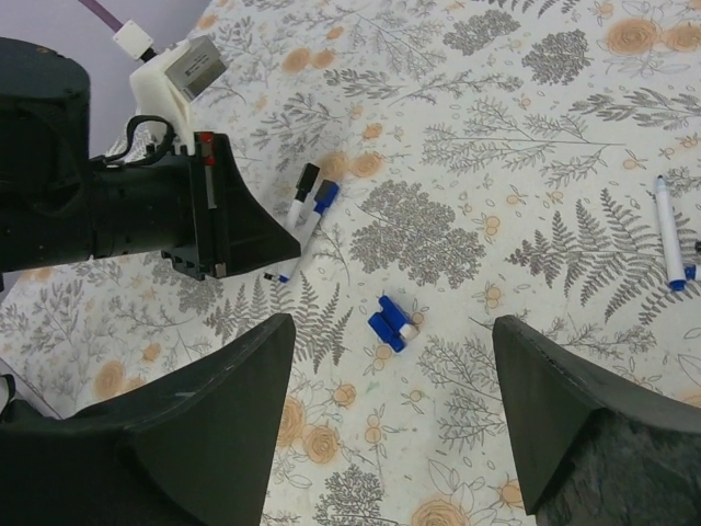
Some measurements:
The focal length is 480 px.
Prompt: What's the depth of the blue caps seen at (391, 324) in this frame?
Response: ~35.8 centimetres

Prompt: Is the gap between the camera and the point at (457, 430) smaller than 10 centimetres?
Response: No

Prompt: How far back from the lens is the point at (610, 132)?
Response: ~35.0 centimetres

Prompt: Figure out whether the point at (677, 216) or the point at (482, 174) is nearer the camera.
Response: The point at (677, 216)

